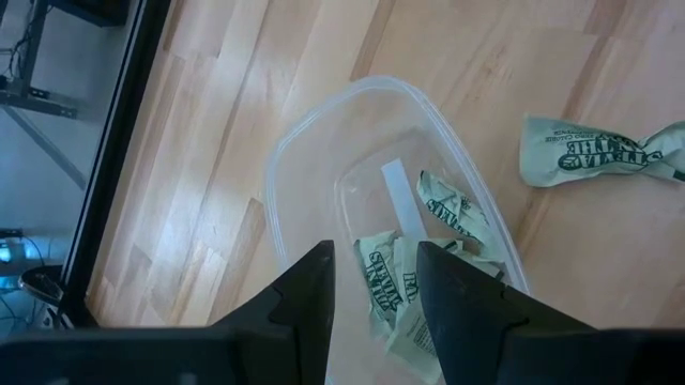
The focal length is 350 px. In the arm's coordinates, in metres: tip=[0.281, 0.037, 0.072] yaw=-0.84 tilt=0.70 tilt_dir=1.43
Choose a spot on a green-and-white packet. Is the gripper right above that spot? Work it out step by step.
Green-and-white packet: pixel (445, 201)
Spot straight below the gripper: (436, 255)
Gap right in the picture ~ 0.013 m
Gap up in the picture ~ 0.022 m
Picture right, in the arm's axes = (cos(yaw), sin(yaw)) = (cos(-0.84), sin(-0.84)) = (0.667, -0.745)
Picture up, in the arm's axes = (-sin(yaw), cos(yaw)) = (0.745, 0.667)
Move = gap right * picture right + gap up * picture up = 0.013 * (0.667, -0.745) + 0.022 * (0.745, 0.667) = (0.025, 0.005) m
Goal = tip + move = (0.281, 0.037) + (0.025, 0.005) = (0.306, 0.042) m
Length of the move = sqrt(0.025**2 + 0.005**2) = 0.025 m
Lined up (within 0.02 m)? 0.025 >= 0.02, so no
